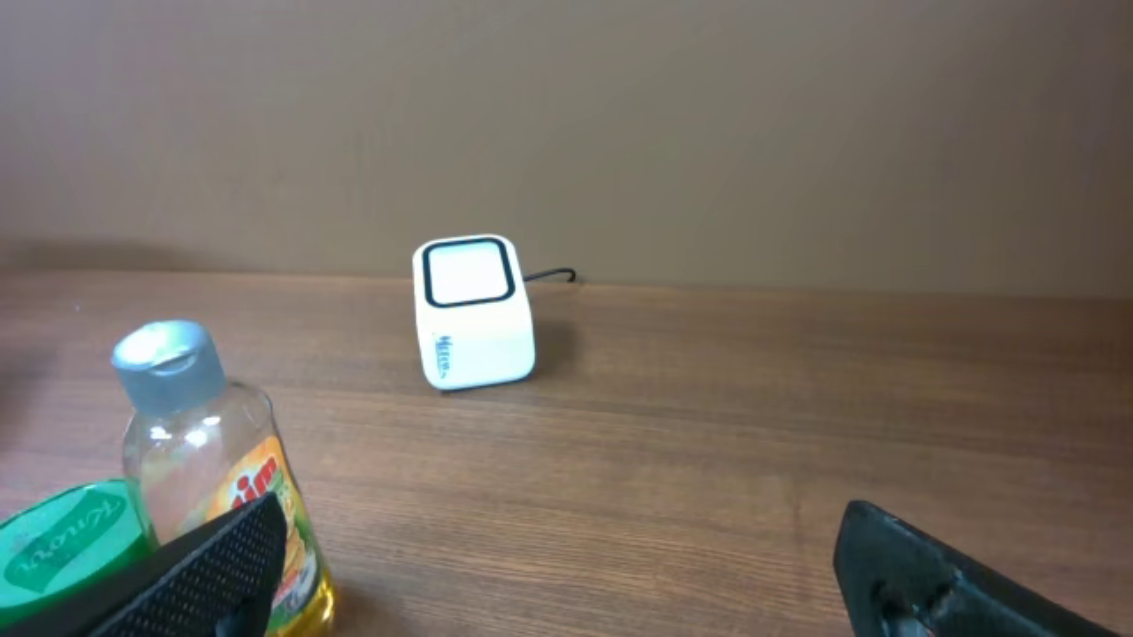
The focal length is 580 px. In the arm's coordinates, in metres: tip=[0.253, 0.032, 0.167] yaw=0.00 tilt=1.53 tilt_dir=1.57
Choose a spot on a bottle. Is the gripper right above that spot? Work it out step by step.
Bottle: at (202, 445)
Where the gripper would land: below the picture
Error right in the picture ≈ -0.137 m
Error up in the picture ≈ 0.100 m
Picture right, in the arm's axes = (cos(yaw), sin(yaw)) = (cos(0.00), sin(0.00)) = (1.000, 0.000)
Picture up, in the arm's axes = (-sin(yaw), cos(yaw)) = (0.000, 1.000)
Move = error right × picture right + error up × picture up = -0.137 × (1.000, 0.000) + 0.100 × (0.000, 1.000) = (-0.137, 0.100) m
New position = tip + move = (0.253, 0.032) + (-0.137, 0.100) = (0.116, 0.132) m
Distance to move = √((-0.137)² + 0.100²) = 0.170 m
Lined up (within 0.02 m)? 0.170 ≥ 0.02, so no
